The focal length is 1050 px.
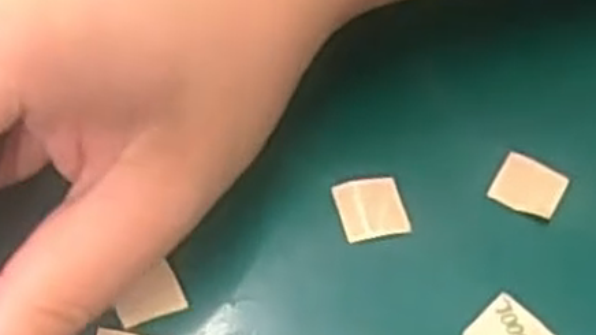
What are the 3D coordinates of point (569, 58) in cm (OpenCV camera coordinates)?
(6.7, -2.7, 27.1)

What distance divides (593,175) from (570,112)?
17mm

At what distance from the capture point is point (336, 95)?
0.256 metres

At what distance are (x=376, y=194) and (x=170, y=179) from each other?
0.067m

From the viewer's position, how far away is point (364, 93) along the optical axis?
0.257 meters

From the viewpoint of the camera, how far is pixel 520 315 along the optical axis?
0.234 m

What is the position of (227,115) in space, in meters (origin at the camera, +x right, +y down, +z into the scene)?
(-0.013, -0.010, 0.193)

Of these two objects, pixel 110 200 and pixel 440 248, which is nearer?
pixel 110 200

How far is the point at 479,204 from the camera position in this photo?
0.250 m

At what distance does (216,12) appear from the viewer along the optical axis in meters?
0.188

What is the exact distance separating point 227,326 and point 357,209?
42 mm

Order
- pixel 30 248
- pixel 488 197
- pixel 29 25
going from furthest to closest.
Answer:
1. pixel 488 197
2. pixel 30 248
3. pixel 29 25

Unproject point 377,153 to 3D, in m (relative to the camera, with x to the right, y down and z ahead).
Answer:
(0.019, -0.003, 0.252)

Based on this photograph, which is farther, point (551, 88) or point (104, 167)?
point (551, 88)

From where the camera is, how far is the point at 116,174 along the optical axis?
19.0 centimetres

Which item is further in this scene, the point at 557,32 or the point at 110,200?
the point at 557,32

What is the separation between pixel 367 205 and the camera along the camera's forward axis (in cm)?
24.4

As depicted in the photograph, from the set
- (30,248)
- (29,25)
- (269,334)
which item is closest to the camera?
(29,25)

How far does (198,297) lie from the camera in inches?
8.91

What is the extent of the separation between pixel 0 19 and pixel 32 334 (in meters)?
0.060

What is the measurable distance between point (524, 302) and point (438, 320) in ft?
0.067

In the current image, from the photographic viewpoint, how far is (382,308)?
23.1cm

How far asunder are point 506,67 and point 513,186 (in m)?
0.032
